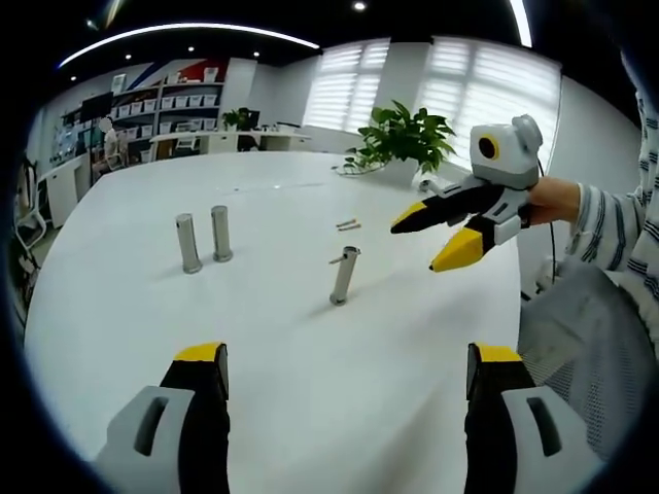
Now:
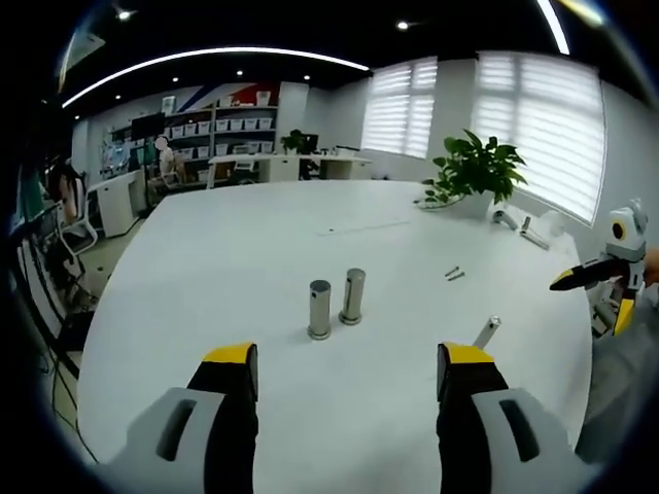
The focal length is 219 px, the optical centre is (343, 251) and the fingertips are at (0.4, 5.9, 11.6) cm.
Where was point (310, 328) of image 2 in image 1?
[184, 265]
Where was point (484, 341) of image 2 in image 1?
[347, 274]
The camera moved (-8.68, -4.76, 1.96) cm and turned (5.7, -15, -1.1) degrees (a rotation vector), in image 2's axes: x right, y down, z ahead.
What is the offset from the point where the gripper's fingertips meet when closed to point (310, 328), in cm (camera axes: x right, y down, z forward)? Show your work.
In image 1: (184, 265)
Lens distortion: too large to triangulate
Depth by eye ≈ 21.8 cm
Right of the camera ≈ -3.5 cm
Down from the camera ≈ 8.1 cm
From the fingertips = (right, down, depth) - fingertips = (-3.5, 8.1, 21.8) - (0.4, 5.9, 11.6) = (-3.9, 2.2, 10.2) cm
Between the fingers? no
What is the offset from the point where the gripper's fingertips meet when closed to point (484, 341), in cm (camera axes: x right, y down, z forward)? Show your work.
In image 1: (347, 274)
Lens distortion: too large to triangulate
Depth by eye ≈ 17.3 cm
Right of the camera ≈ 14.2 cm
Down from the camera ≈ 9.0 cm
From the fingertips = (right, down, depth) - fingertips = (14.2, 9.0, 17.3) - (0.4, 5.9, 11.6) = (13.8, 3.1, 5.7) cm
Between the fingers? no
